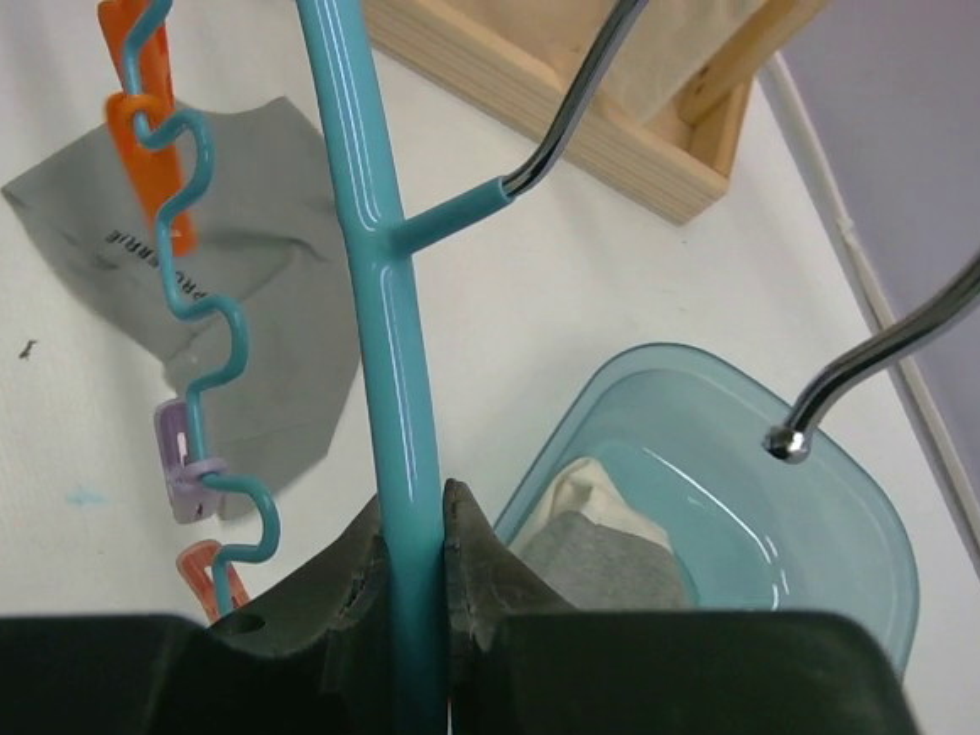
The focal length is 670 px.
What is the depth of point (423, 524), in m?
0.104
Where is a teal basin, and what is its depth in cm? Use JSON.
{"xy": [771, 536], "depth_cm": 45.3}
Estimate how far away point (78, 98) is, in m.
0.394
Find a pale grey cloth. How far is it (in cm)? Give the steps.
Location: (602, 566)
Opposite edges: (529, 541), (690, 603)
Size in pixels = √((690 - 529)² + (603 - 541)²) = 173 px
Actual size ≈ 9.6 cm
Depth = focal length × actual size / size in pixels = 670 × 9.6 / 173 = 37.2 cm
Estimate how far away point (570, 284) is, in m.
0.484
